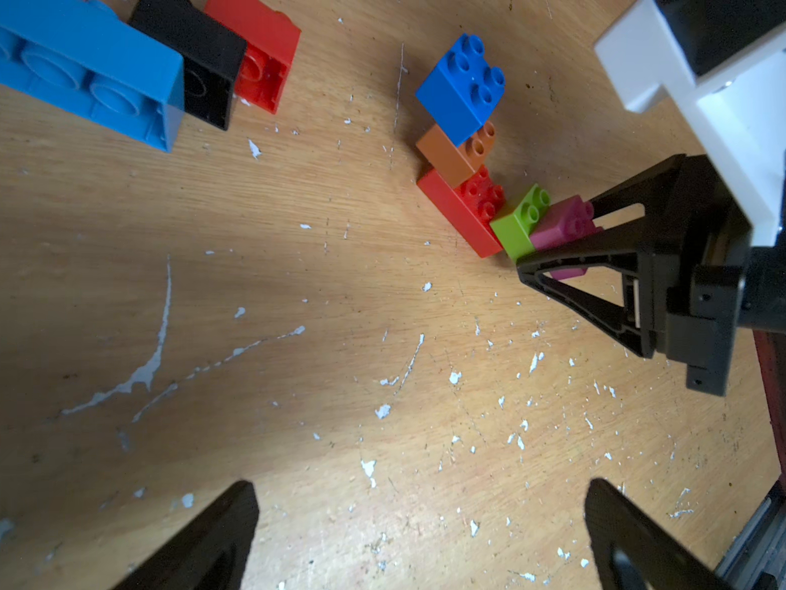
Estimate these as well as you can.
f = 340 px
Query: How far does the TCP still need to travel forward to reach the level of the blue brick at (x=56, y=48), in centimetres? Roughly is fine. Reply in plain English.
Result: Roughly 6 centimetres ahead of the tips.
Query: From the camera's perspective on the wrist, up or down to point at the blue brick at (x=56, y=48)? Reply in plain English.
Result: Nudge it up.
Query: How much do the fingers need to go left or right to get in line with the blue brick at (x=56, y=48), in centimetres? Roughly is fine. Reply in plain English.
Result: It comes to 10 centimetres left.
